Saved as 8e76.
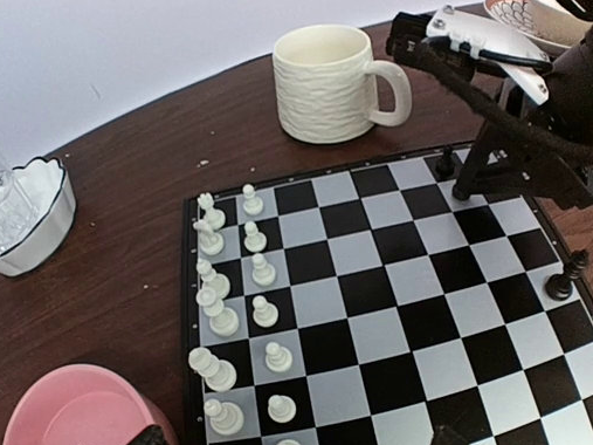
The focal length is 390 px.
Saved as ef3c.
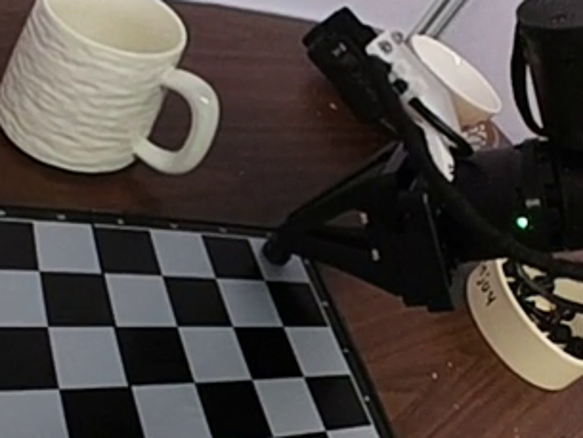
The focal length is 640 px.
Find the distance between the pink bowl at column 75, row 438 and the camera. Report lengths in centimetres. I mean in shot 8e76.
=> Estimated at 21.2cm.
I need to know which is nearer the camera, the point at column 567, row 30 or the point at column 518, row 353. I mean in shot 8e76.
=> It looks like the point at column 518, row 353 is nearer.
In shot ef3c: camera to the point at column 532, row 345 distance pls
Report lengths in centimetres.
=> Maybe 44.1cm.
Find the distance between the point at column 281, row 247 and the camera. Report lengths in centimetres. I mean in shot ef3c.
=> The point at column 281, row 247 sits about 36.9cm away.
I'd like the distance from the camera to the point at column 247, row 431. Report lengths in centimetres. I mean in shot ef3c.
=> About 28.2cm from the camera.
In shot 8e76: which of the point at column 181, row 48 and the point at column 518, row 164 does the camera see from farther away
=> The more distant is the point at column 181, row 48.
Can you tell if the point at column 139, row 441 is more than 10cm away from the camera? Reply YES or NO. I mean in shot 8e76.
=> NO
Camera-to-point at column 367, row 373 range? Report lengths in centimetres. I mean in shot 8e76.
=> Somewhere near 21.4cm.
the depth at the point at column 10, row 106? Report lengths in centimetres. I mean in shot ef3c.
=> It's about 34.8cm away.
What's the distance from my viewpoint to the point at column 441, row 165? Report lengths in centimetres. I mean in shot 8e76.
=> 30.2cm, roughly.
